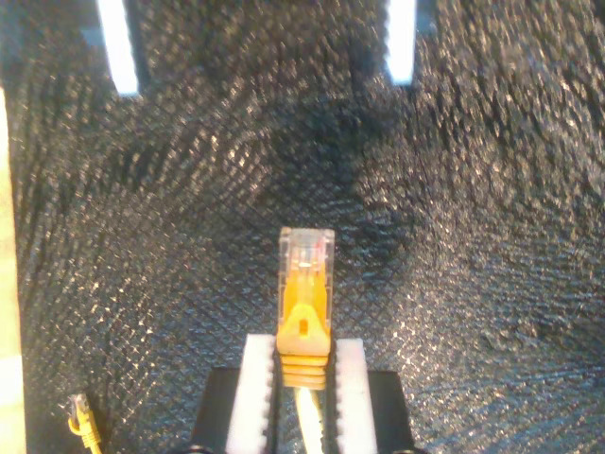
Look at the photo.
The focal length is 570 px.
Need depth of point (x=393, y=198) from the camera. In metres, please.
0.397
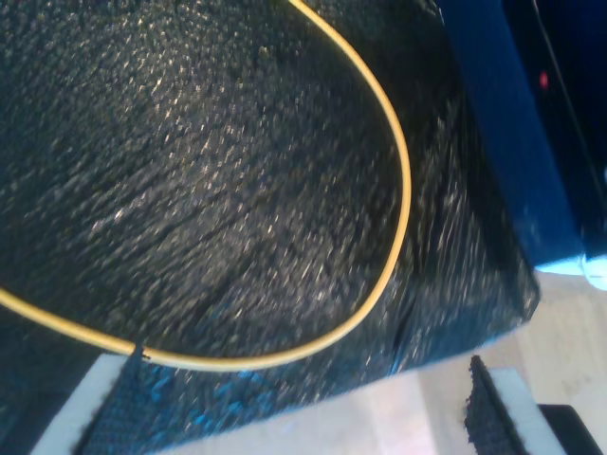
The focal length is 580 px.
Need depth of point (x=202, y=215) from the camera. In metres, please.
0.399
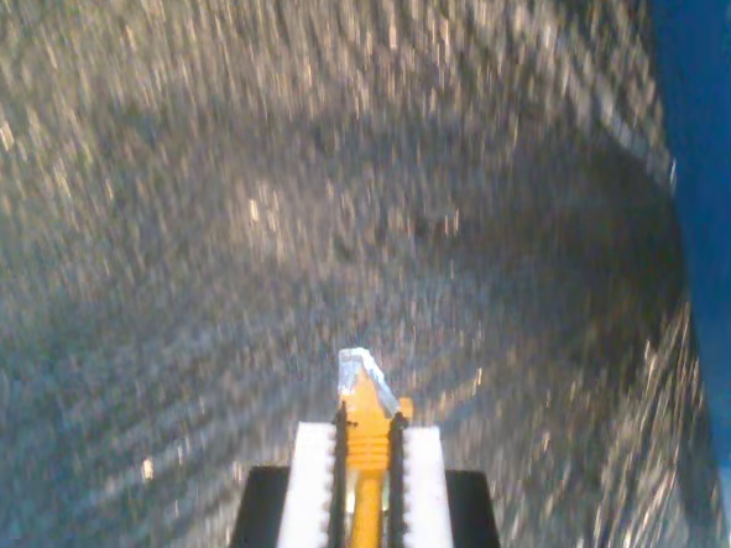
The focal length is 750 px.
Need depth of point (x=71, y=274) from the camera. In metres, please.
0.336
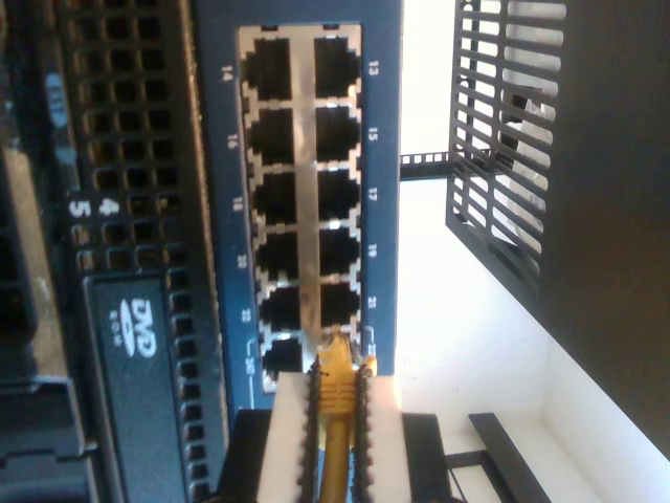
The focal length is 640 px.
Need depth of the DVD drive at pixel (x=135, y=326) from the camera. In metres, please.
0.141
